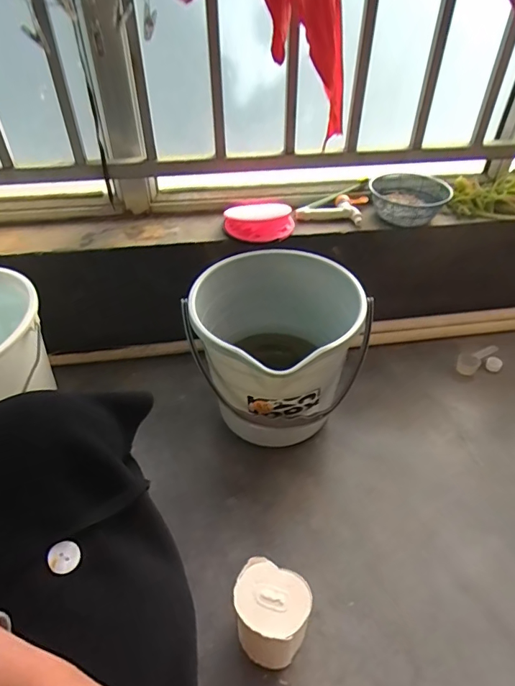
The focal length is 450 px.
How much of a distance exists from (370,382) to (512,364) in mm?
335

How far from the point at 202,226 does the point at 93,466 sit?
67.2 cm

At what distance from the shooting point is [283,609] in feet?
1.75

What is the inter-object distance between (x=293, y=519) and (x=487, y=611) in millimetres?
306

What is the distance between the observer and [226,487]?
79.8cm

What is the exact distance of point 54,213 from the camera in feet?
2.98

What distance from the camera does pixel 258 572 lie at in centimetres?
56.4

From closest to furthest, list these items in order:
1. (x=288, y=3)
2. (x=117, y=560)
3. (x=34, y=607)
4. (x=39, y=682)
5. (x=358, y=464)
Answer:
(x=39, y=682) → (x=34, y=607) → (x=117, y=560) → (x=288, y=3) → (x=358, y=464)

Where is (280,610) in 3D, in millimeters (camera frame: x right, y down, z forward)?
(28, 315, 533)

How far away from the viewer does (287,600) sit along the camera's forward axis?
54.0 cm

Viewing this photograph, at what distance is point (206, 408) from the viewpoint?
0.93 meters

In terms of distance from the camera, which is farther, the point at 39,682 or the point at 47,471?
the point at 47,471

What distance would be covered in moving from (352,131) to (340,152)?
0.04m

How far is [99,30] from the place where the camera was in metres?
0.79

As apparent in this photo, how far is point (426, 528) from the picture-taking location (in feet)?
2.45

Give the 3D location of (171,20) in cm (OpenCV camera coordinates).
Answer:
(-15.1, -56.5, 79.2)

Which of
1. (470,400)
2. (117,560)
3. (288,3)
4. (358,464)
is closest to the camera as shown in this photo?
(117,560)

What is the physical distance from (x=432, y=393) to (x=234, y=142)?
670mm

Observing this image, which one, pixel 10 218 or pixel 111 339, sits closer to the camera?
pixel 10 218

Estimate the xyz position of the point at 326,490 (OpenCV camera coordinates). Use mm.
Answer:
(122, 259, 796)

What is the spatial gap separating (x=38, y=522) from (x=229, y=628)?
44.8 cm

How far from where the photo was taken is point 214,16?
2.611 feet

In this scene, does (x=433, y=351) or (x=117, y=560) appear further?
(x=433, y=351)
